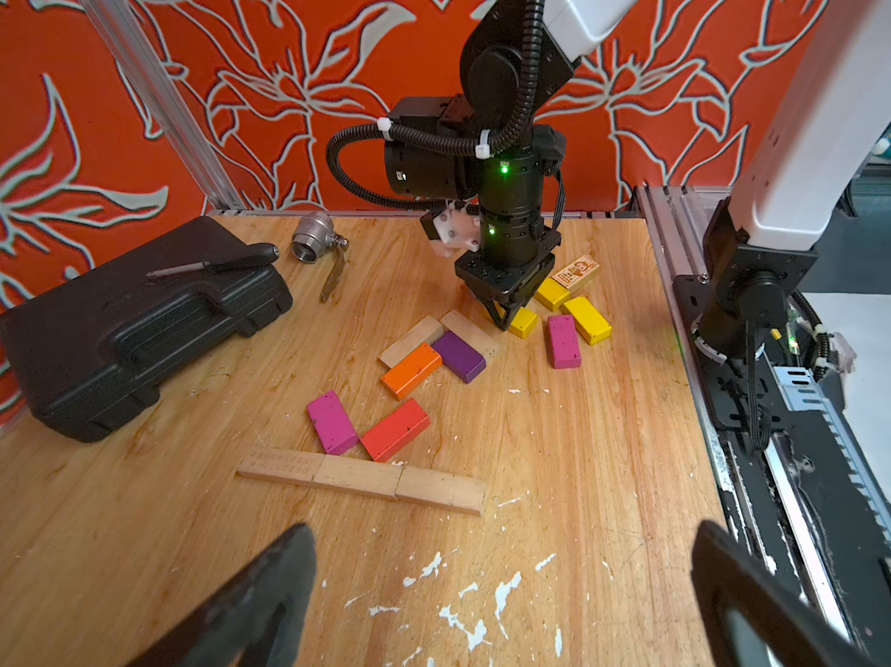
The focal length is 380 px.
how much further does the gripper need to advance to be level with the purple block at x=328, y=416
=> Still 23.4 cm.
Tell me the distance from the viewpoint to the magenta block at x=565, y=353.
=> 41.1 cm, roughly.
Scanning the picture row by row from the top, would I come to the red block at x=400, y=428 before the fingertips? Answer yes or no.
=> Yes.
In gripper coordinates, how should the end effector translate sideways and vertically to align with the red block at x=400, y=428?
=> To center the red block at x=400, y=428 on the tool axis, the gripper moves 9.8 cm left and 15.8 cm down.
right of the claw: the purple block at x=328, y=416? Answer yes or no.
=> No
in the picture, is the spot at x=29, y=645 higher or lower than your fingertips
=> In the picture, the spot at x=29, y=645 appears lower than the fingertips.
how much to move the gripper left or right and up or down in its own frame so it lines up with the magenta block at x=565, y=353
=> Shift 6.8 cm right and 12.2 cm down.
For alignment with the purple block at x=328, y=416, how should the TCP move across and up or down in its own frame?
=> It's 17.1 cm left and 15.6 cm down.
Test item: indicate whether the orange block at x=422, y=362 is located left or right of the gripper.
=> Left, that's it.
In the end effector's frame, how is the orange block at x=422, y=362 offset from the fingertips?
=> Shift 8.6 cm left, 13.0 cm down and 28.8 cm forward.
